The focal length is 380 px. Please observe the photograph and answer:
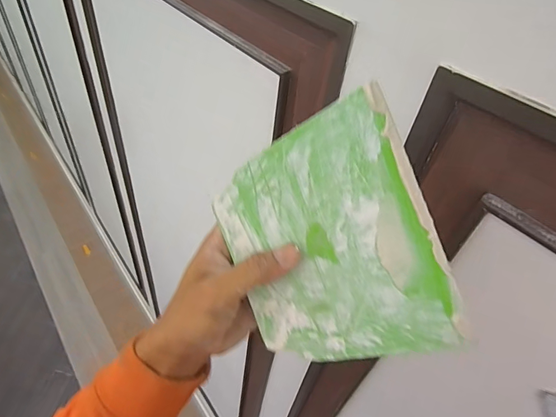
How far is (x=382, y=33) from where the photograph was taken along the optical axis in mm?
391

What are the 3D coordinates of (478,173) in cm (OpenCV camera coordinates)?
(18.8, -3.3, 39.0)

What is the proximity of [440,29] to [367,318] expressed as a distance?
25.5cm

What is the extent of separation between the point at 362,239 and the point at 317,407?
75.6cm

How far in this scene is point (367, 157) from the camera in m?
0.25

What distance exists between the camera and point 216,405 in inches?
73.21

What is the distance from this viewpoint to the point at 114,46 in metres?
1.26

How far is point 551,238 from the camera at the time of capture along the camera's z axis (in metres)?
0.35

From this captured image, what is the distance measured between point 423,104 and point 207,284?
0.28m

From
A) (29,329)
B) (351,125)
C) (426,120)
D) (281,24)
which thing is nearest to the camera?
(351,125)

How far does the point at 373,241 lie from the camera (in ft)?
0.83

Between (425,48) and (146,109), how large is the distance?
1306 mm

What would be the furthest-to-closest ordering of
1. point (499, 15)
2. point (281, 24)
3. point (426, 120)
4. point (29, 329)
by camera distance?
point (29, 329)
point (281, 24)
point (426, 120)
point (499, 15)

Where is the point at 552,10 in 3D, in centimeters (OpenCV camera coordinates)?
(19.4, -14.2, 29.8)

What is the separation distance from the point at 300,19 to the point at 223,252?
352 mm

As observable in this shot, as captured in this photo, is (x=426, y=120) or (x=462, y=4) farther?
(x=426, y=120)

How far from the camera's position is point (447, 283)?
0.25 metres

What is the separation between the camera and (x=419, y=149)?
1.363ft

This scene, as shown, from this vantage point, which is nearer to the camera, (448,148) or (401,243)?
(401,243)

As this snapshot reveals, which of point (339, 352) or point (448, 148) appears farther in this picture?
point (448, 148)

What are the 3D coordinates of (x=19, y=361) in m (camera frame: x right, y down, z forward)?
(-1.646, 0.978, 2.269)

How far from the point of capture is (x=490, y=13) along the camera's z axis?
0.32m

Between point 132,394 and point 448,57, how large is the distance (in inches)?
15.01
